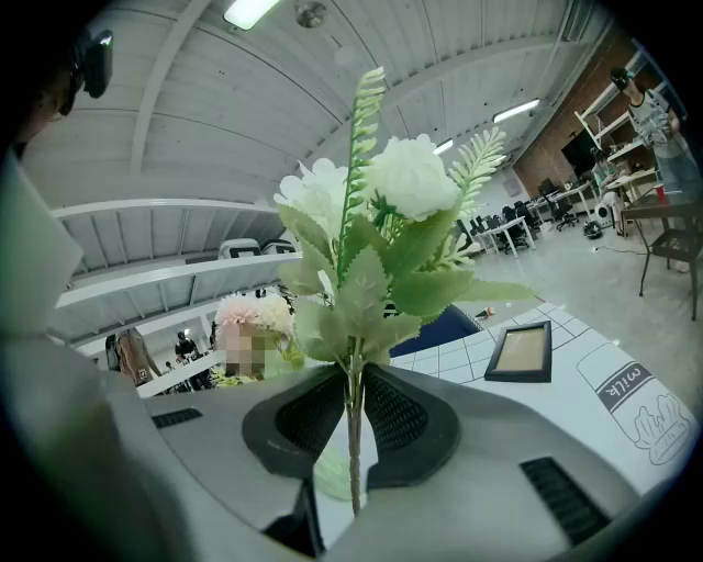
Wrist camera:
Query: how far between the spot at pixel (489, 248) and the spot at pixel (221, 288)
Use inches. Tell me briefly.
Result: The spot at pixel (489, 248) and the spot at pixel (221, 288) sit about 234in from each other.
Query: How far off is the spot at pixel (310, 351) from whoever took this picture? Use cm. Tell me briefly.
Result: The spot at pixel (310, 351) sits 10cm from the camera.
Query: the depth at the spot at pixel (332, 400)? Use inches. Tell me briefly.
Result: The camera is separated from the spot at pixel (332, 400) by 3in.
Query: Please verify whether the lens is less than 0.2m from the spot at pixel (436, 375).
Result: no
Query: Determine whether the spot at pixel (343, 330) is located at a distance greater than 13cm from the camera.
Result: no
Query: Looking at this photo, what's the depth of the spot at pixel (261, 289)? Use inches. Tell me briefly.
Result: The distance from the camera to the spot at pixel (261, 289) is 60in.
